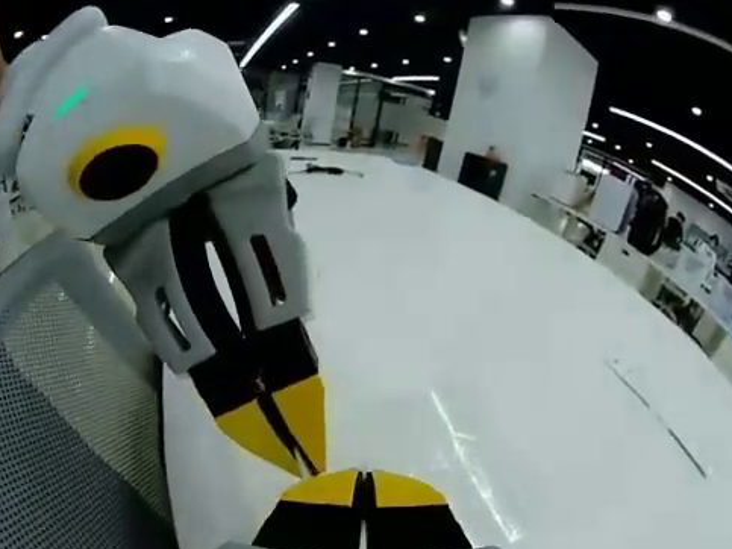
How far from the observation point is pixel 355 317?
1.268 ft

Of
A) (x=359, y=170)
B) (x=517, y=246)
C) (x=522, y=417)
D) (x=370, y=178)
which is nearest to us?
(x=522, y=417)

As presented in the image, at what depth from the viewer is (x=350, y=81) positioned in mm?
5166

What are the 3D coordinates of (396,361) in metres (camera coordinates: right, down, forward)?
(0.032, 0.092, 0.331)

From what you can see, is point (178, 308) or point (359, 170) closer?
point (178, 308)

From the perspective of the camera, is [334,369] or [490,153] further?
[490,153]

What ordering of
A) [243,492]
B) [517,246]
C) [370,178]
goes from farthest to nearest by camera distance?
[370,178]
[517,246]
[243,492]

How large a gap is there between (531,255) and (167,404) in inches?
32.65

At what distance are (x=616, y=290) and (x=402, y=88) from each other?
5.381 metres

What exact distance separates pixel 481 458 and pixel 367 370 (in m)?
0.141

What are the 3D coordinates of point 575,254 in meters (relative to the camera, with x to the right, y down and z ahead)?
(0.710, -0.091, 0.933)

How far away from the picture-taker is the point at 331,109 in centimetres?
536.6

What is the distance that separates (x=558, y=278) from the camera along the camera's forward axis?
0.671 m

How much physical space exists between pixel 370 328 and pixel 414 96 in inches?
217.17

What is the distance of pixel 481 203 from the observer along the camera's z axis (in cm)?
119.4

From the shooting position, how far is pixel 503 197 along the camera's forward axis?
256.1 centimetres

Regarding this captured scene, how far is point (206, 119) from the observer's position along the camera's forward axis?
0.069m

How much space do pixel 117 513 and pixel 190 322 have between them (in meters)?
0.169

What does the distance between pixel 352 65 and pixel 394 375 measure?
6.300 m

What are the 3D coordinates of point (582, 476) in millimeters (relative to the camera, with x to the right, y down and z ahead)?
(218, 190, 217)

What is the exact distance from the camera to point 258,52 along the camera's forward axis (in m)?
4.849

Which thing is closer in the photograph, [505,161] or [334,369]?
[334,369]

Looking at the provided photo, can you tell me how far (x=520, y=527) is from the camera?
0.174 meters
